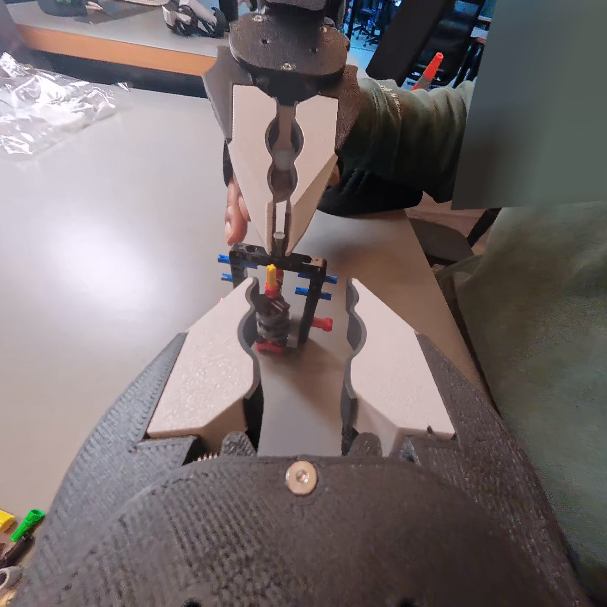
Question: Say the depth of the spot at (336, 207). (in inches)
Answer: 12.7in.

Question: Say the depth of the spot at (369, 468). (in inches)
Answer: 2.0in.

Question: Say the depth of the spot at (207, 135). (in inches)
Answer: 16.6in.

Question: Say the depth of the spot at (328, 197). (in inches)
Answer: 12.7in.

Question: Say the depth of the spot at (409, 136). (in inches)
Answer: 11.0in.

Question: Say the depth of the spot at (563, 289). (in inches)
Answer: 6.3in.

